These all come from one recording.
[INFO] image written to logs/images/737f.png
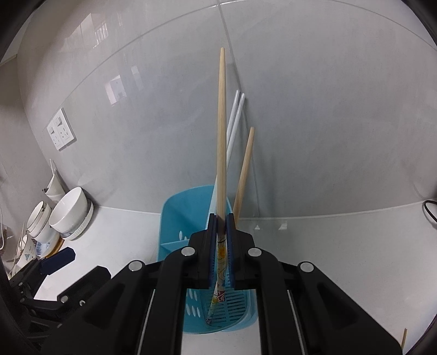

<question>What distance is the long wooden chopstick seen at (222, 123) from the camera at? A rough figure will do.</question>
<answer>13 cm</answer>
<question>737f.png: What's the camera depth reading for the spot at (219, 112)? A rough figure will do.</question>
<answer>13 cm</answer>
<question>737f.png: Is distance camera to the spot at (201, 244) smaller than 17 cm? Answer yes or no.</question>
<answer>yes</answer>
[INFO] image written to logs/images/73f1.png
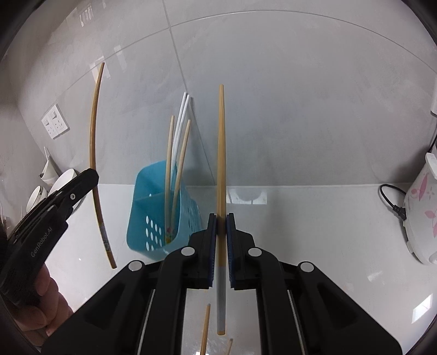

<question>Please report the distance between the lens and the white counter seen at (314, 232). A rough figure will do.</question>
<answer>27 cm</answer>
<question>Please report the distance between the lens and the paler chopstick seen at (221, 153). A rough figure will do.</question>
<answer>14 cm</answer>
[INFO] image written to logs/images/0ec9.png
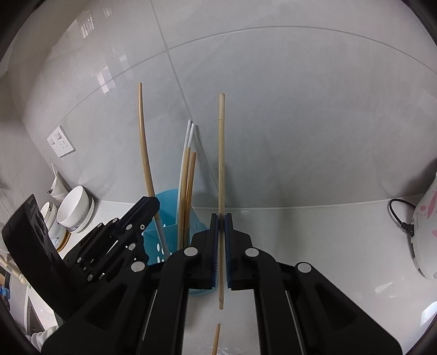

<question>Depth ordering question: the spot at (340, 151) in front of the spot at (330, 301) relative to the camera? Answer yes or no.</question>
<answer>no</answer>
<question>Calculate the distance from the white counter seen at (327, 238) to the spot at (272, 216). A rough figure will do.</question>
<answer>13 cm</answer>
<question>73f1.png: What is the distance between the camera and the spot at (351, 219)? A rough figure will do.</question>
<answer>26 cm</answer>
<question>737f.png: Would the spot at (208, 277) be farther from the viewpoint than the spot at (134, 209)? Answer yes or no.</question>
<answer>no</answer>
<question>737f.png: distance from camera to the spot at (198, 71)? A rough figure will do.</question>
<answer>16 cm</answer>
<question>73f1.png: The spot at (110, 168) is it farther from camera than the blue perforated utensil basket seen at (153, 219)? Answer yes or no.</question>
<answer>yes</answer>
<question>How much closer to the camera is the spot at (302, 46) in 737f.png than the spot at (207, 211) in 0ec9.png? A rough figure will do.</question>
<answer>27 cm</answer>
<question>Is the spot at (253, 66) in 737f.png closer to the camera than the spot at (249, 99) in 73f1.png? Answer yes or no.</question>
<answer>yes</answer>
